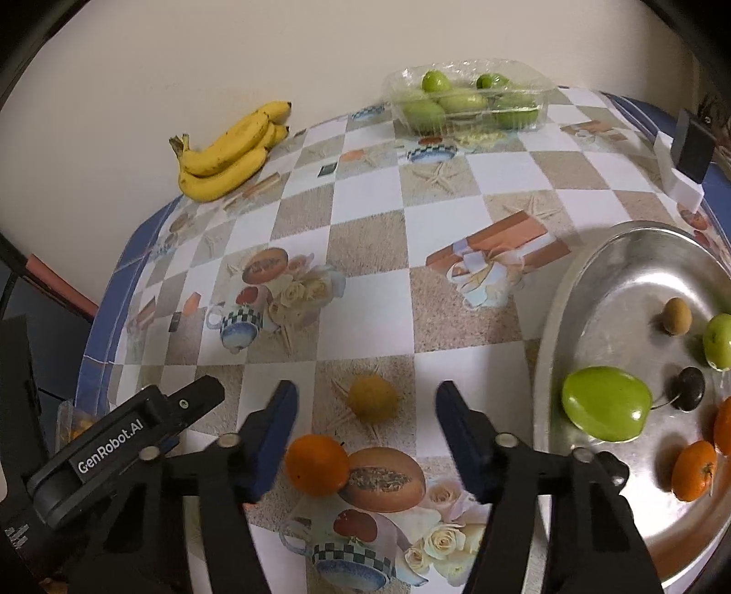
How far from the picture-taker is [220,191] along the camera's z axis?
353mm

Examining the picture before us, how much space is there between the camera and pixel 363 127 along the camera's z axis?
0.317 m

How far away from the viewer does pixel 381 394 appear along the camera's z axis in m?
0.143

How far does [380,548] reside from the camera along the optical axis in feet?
0.389

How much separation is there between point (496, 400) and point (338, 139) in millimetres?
352

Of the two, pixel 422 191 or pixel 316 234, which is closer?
pixel 422 191

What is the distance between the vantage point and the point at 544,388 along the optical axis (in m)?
0.103

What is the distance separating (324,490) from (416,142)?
319 millimetres

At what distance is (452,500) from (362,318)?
12.8 centimetres

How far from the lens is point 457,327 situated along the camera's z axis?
0.164 m

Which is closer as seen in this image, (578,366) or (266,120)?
(578,366)

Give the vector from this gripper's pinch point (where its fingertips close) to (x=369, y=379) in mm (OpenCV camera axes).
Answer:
(2, -1, 21)

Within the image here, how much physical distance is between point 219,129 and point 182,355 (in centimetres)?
39.2

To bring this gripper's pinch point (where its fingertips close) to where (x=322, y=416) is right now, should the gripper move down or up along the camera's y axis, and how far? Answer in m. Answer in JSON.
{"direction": "down", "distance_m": 0.028}

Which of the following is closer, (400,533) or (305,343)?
(400,533)

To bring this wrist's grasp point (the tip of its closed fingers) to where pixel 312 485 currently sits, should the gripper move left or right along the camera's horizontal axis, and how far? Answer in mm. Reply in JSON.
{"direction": "left", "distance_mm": 29}

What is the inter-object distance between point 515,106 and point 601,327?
0.229 metres

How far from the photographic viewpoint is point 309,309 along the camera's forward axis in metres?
0.208

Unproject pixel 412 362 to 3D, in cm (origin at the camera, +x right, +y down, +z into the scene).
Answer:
(2.9, 2.9, 16.5)

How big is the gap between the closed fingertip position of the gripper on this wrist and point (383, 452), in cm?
4.7

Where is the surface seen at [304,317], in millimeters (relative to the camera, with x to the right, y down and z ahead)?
(-45, 2, 207)

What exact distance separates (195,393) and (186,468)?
8.0cm

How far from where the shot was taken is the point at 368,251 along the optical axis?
0.212 meters

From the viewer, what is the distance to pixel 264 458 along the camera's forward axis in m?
0.072

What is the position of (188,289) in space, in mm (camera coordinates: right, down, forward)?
(-210, -30, 285)

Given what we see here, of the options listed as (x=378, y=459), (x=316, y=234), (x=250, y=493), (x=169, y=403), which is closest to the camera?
(x=250, y=493)

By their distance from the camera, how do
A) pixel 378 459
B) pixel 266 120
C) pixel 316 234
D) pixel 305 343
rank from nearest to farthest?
pixel 378 459, pixel 305 343, pixel 316 234, pixel 266 120
